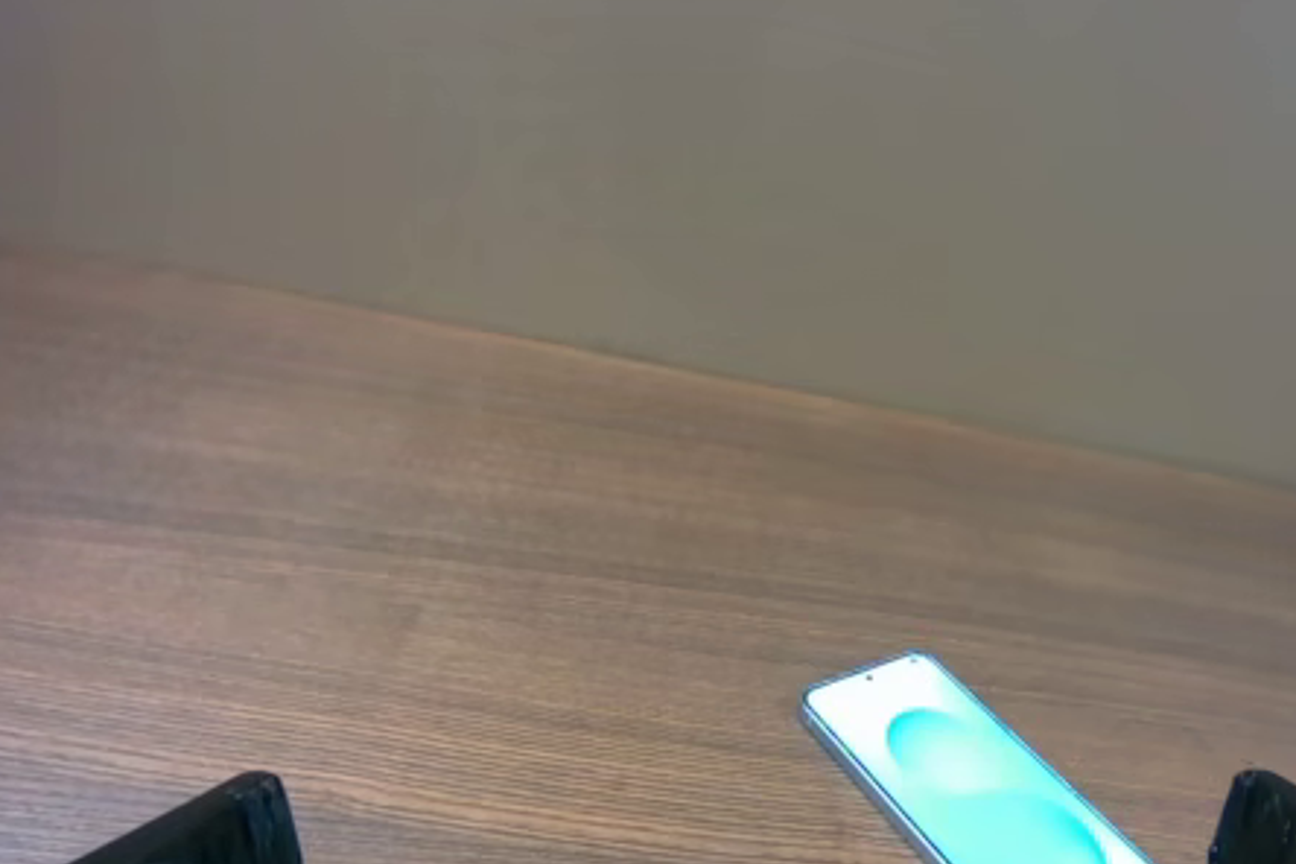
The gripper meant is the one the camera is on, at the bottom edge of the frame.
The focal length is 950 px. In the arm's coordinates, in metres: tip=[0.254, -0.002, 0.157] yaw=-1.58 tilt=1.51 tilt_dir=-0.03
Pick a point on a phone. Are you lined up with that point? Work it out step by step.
Phone: at (1002, 830)
Going straight down, the gripper lands: below the image
Error right in the image ≈ 0.124 m
Error up in the image ≈ 0.159 m
Image right, in the arm's axes = (cos(yaw), sin(yaw)) = (cos(-1.58), sin(-1.58)) = (-0.009, -1.000)
Image up, in the arm's axes = (-sin(yaw), cos(yaw)) = (1.000, -0.009)
Move = error right × image right + error up × image up = 0.124 × (-0.009, -1.000) + 0.159 × (1.000, -0.009) = (0.158, -0.125) m
Target = tip + move = (0.254, -0.002) + (0.158, -0.125) = (0.412, -0.127) m
Length of the move = √(0.158² + (-0.125)²) = 0.201 m
Lined up (within 0.02 m)? 0.201 ≥ 0.02, so no
